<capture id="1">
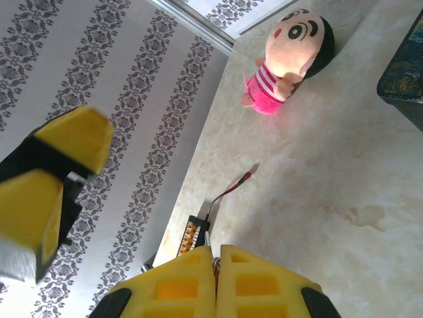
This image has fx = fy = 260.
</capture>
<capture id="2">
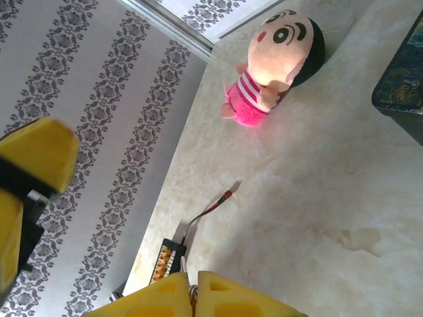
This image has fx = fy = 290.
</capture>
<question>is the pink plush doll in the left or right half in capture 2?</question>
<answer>right</answer>
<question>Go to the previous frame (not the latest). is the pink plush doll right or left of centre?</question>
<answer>right</answer>
